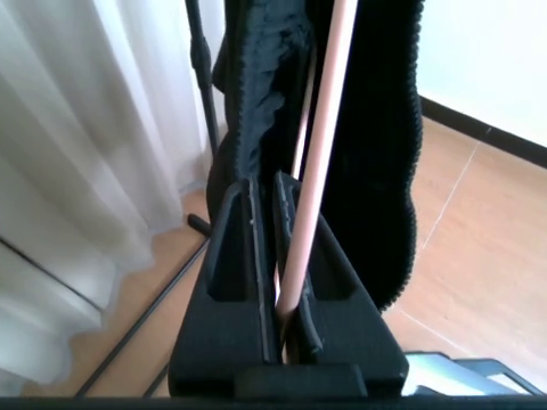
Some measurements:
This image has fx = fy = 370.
1. Along the viewing direction, how far away is the surface at [515, 251]? Measure in metres. Leave out the unit.
1.35
2. Taking depth into account, what's the distance between the surface at [541, 131] and the surface at [544, 210]? Measure in metres. Leave out the unit.
0.29
3. If I'm looking through this camera, how far away is the surface at [433, 48]? Measure in metres. Leave out the unit.
1.45
4. How much deeper does the surface at [500, 113] sit in the image than the surface at [29, 219]? Measure in metres. Leave out the unit.
0.74
